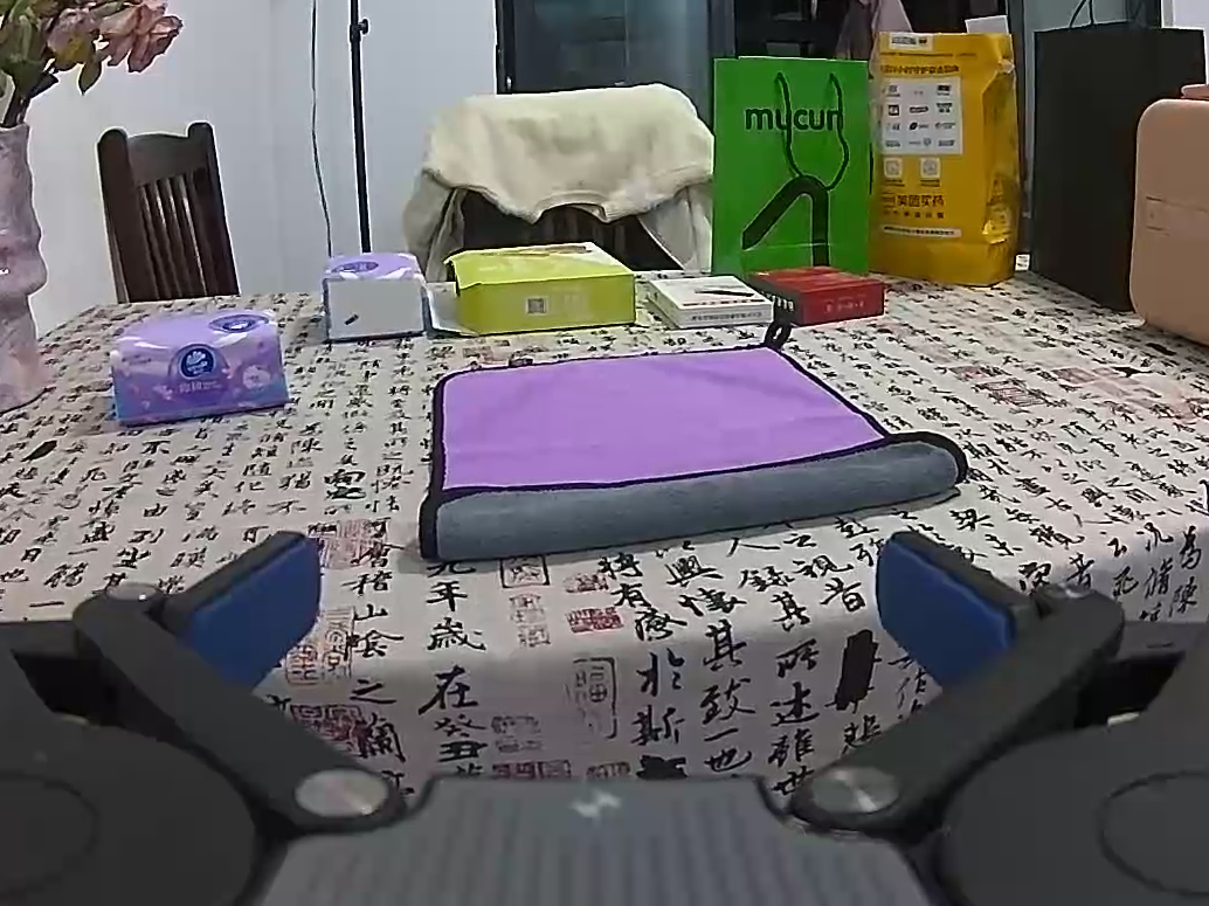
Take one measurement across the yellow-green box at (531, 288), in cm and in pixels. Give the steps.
Physical size ~ 17.2 cm
Endpoints: (457, 294), (634, 281)
Size in pixels = sqrt((634 - 457)**2 + (294 - 281)**2) = 177 px
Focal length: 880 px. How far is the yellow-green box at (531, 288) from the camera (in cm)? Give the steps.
Depth = focal length * physical size / size in pixels = 880 * 17.2 / 177 = 85.5 cm
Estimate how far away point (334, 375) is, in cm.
71.4
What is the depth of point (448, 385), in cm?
67.0
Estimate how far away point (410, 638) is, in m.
0.350
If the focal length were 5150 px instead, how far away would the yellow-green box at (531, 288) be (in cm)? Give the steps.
Depth = focal length * physical size / size in pixels = 5150 * 17.2 / 177 = 500.5 cm
